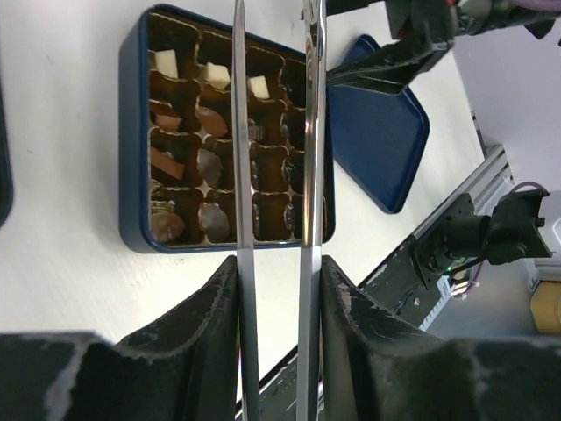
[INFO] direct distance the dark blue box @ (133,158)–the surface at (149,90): 5.8 centimetres.
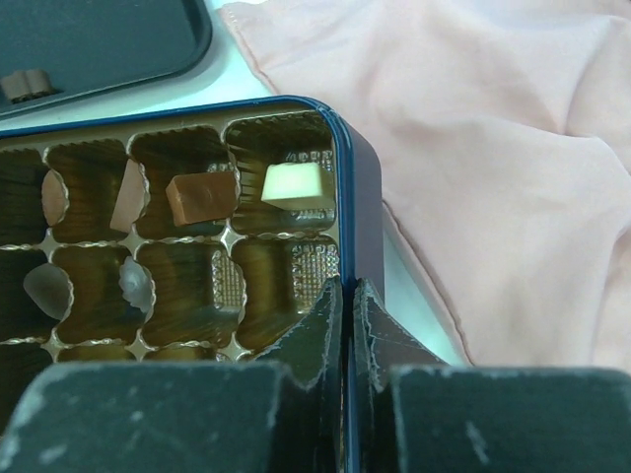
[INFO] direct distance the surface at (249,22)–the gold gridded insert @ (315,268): 20.4 centimetres.
